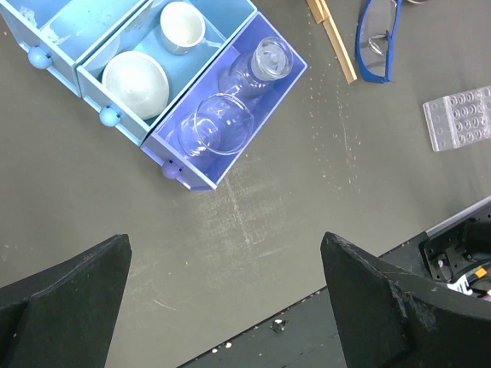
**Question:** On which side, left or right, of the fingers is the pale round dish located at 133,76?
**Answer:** To grasp the pale round dish located at 133,76, the jaws have to slide left.

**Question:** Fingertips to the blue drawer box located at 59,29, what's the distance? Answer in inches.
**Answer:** Measured from the fingertips, the blue drawer box located at 59,29 is 11.9 inches away.

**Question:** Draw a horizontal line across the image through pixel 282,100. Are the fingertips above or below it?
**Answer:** The fingertips appear below pixel 282,100 in the image.

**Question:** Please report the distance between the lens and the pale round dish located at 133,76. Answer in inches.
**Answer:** The camera depth at the pale round dish located at 133,76 is 12.7 inches.

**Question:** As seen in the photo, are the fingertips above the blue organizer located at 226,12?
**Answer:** No.

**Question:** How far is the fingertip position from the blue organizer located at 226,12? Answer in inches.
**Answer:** The gap between the jaw tips and the blue organizer located at 226,12 is about 11.6 inches.

